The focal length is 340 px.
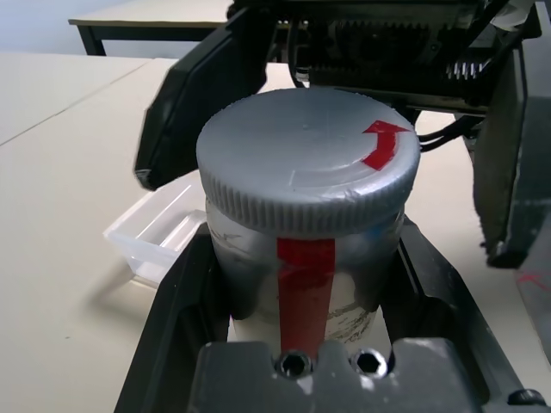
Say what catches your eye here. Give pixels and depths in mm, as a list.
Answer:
- bottle (306, 233): 68 mm
- box (159, 235): 294 mm

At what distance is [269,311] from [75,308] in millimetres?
214

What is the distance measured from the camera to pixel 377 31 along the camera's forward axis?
0.379 ft

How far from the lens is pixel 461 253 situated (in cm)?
29.8

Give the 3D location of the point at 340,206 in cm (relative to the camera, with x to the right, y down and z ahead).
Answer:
(1.2, -0.1, 6.4)

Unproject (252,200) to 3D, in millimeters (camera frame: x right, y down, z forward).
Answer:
(-5, -2, 66)

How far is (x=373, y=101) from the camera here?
0.090 metres

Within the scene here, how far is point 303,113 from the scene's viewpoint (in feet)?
0.283

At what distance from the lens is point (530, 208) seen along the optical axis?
0.063m

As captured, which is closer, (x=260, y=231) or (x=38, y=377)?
(x=260, y=231)

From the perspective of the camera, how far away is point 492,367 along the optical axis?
0.207ft

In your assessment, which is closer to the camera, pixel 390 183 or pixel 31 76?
pixel 390 183

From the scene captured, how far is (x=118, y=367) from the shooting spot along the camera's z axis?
0.208 meters

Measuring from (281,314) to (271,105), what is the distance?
5.5 centimetres

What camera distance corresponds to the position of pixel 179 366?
7.3 cm

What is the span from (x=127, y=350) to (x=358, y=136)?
212 mm

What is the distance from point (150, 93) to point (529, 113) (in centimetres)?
60.8

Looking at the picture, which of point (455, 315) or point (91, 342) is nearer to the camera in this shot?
point (455, 315)
